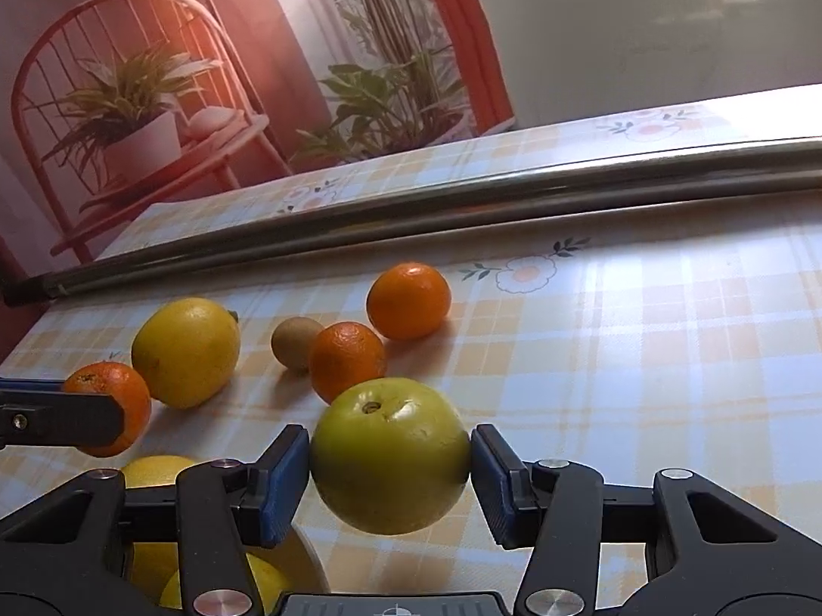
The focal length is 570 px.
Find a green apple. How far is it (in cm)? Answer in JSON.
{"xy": [388, 444], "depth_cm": 13.1}
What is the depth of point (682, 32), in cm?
108.2
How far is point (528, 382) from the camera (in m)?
0.23
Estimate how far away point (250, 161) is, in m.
0.99
